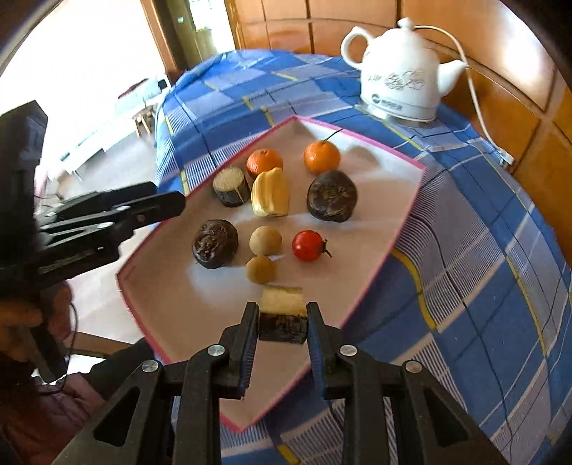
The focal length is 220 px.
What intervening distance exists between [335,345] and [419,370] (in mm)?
37

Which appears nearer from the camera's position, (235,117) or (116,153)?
(235,117)

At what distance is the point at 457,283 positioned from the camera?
0.162 metres

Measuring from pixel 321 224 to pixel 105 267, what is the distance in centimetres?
118.7

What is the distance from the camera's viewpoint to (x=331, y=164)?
0.703 ft

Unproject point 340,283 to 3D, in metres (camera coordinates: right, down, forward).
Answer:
(0.049, 0.027, 0.175)

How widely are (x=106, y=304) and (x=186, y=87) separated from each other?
39.34 inches

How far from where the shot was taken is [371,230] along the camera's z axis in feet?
0.635

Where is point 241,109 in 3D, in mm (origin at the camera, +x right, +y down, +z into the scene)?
(-73, -260, 343)

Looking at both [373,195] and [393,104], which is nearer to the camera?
[373,195]

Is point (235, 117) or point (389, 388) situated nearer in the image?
point (389, 388)

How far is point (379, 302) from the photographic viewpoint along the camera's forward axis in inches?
6.02

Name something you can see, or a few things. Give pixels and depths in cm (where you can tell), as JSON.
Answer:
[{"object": "shallow tray", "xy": [400, 229]}, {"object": "ridged yellow fruit", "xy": [271, 192], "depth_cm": 19.9}, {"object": "short cut chunk", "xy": [283, 315], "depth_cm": 11.0}, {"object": "shiny red tomato", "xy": [307, 245], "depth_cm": 17.1}]

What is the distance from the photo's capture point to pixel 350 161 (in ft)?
0.793

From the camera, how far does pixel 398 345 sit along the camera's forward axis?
0.147 m

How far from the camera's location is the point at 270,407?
0.371 feet

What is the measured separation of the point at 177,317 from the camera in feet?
0.585

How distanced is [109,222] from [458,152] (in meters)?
0.426
